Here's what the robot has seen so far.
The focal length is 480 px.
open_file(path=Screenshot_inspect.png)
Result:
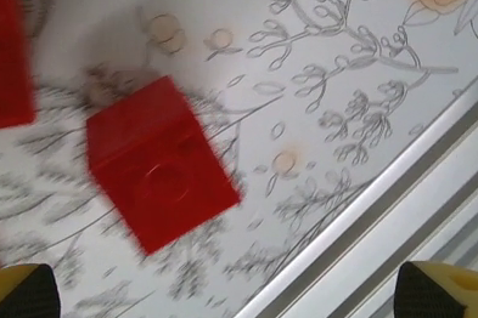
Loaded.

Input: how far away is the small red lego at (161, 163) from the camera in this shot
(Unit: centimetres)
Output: approx. 12.3 centimeters
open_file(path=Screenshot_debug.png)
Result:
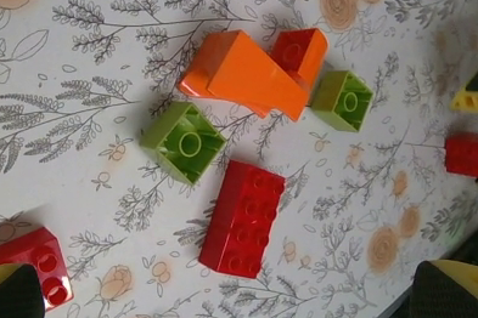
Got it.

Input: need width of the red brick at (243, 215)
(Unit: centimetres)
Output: approx. 3.6 centimeters
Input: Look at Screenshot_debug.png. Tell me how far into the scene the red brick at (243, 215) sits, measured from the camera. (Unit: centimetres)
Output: approx. 27.3 centimeters
